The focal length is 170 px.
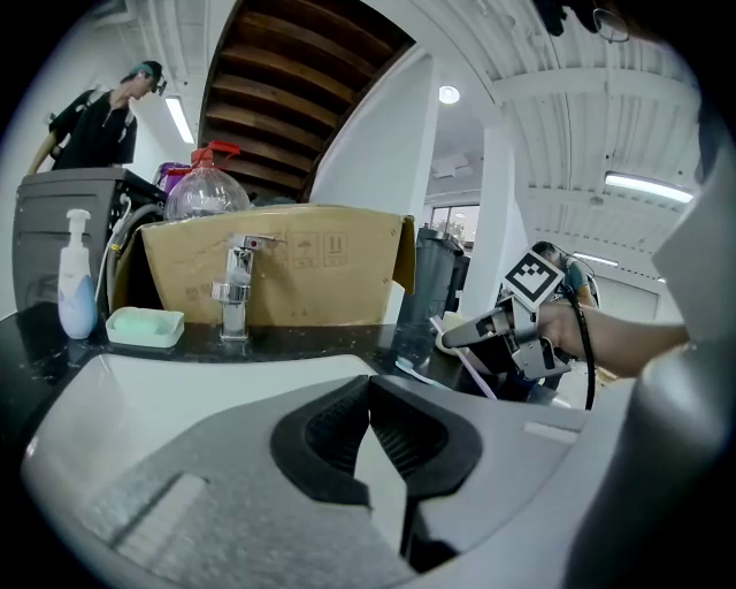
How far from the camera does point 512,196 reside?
42.42 inches

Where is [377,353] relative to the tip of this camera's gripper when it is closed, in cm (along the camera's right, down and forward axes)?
(1.2, 6.6, 21.7)

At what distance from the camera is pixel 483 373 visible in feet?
0.986

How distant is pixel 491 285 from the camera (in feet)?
3.750

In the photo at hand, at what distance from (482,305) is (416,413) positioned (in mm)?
1405

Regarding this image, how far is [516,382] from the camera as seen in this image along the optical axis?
24.9 cm

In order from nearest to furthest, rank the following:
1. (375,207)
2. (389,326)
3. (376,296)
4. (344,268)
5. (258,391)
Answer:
1. (258,391)
2. (344,268)
3. (376,296)
4. (389,326)
5. (375,207)

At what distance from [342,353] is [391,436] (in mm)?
233

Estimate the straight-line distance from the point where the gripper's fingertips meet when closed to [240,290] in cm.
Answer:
15.8

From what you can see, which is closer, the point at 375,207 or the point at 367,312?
the point at 367,312

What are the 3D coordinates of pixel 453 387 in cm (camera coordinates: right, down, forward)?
(14.1, 15.4, 24.6)

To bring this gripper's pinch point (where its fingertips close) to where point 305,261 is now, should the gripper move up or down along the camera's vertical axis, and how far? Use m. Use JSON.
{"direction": "up", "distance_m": 0.114}

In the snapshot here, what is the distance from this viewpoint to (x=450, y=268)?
1212 millimetres

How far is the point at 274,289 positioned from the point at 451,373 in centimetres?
37.9

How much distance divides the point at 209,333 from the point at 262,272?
0.146m

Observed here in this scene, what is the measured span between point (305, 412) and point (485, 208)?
1685mm

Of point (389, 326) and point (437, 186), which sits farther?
point (437, 186)

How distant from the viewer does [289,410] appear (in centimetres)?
6.4

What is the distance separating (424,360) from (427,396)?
283 millimetres

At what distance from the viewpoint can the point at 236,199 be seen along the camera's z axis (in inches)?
13.88

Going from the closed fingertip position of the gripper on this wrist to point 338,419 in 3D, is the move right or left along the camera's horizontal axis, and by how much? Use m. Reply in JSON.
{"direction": "left", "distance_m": 0.022}

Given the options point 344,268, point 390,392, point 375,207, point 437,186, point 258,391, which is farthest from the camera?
point 437,186

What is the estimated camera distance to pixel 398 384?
0.090 meters

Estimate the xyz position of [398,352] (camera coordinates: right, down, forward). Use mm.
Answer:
(65, 126, 349)

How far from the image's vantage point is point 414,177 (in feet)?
2.442

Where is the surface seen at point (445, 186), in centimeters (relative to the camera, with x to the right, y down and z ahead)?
(197.7, -268.2, 378.5)

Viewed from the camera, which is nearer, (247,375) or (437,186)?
(247,375)
